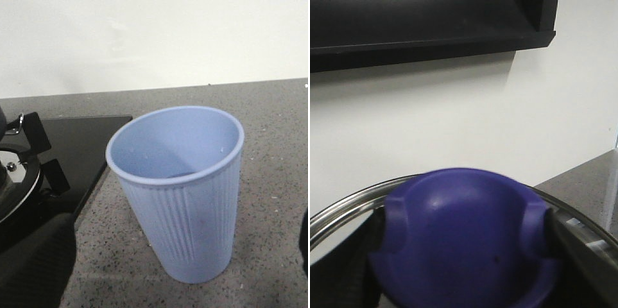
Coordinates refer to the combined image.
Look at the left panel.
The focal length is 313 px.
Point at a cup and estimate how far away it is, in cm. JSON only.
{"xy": [178, 193], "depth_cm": 16.0}
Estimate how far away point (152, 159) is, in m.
0.231
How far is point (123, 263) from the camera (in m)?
0.247
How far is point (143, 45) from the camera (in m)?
0.491
